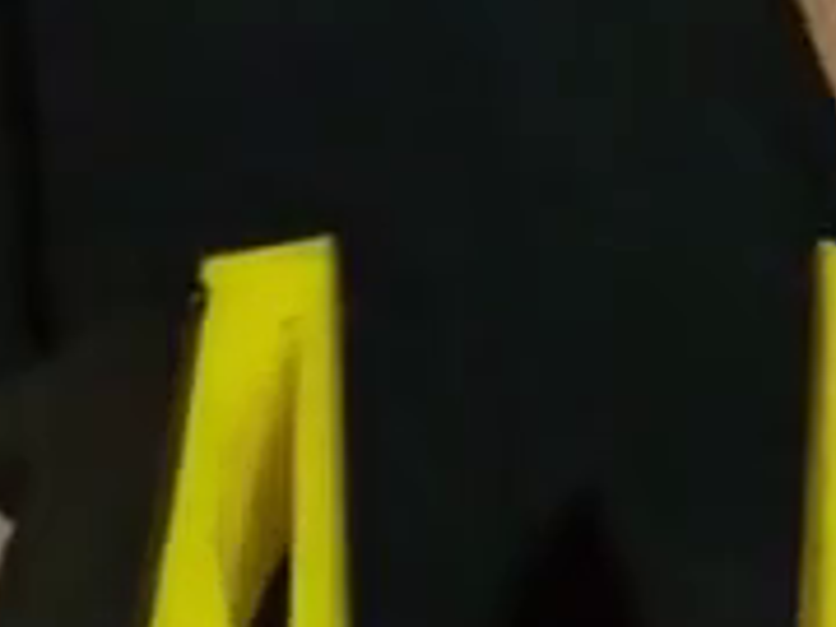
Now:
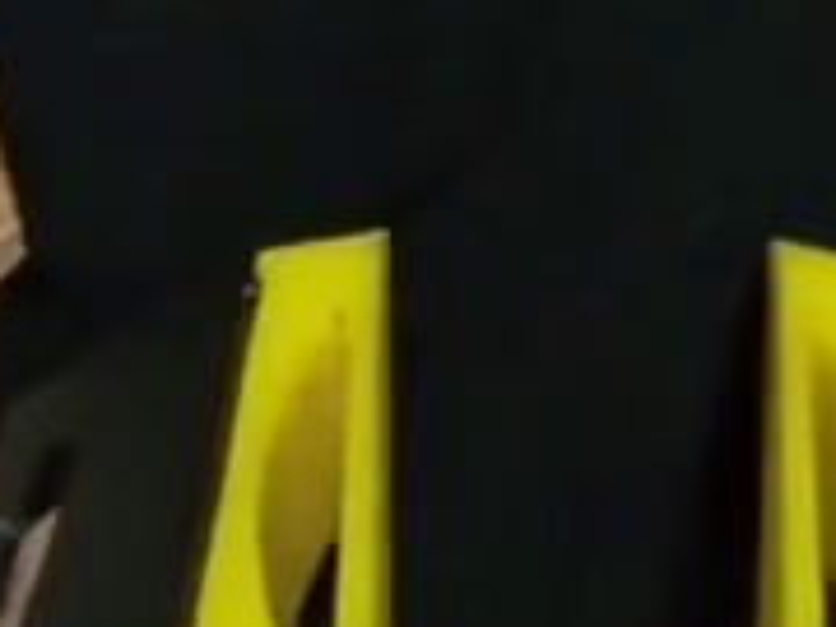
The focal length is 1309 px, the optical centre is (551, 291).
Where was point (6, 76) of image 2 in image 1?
out of view
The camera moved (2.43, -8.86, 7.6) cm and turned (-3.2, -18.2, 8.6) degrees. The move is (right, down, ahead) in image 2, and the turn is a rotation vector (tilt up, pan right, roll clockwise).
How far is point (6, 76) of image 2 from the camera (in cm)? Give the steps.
Same point in image 1: out of view, so can't triangulate
Depth ~ 20.2 cm
